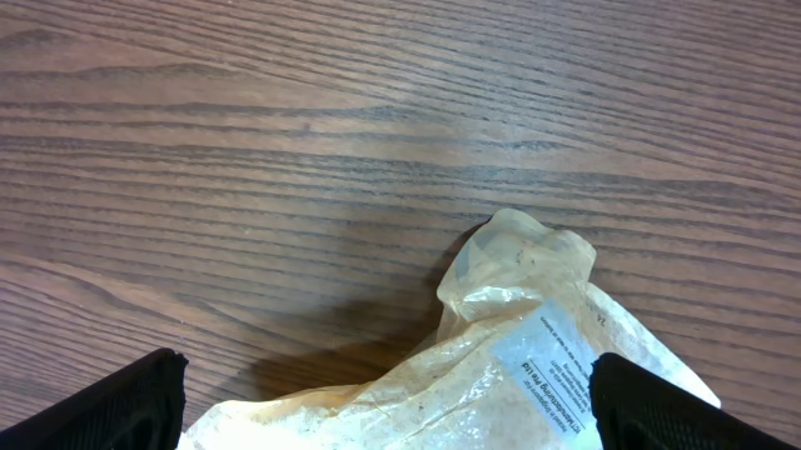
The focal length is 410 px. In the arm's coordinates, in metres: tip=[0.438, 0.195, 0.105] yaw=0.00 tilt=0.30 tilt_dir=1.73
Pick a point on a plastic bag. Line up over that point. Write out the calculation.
Plastic bag: pixel (488, 393)
Where the gripper would land: (409, 265)
Gap right in the picture ~ 0.032 m
Gap up in the picture ~ -0.036 m
Picture right, in the arm's axes = (cos(yaw), sin(yaw)) = (cos(0.00), sin(0.00)) = (1.000, 0.000)
Picture up, in the arm's axes = (-sin(yaw), cos(yaw)) = (0.000, 1.000)
Move = gap right * picture right + gap up * picture up = 0.032 * (1.000, 0.000) + (-0.036) * (0.000, 1.000) = (0.032, -0.036) m
New position = tip + move = (0.438, 0.195) + (0.032, -0.036) = (0.470, 0.159) m
Length of the move = sqrt(0.032**2 + (-0.036)**2) = 0.048 m
Lined up before moving (within 0.02 m)? 0.048 >= 0.02, so no
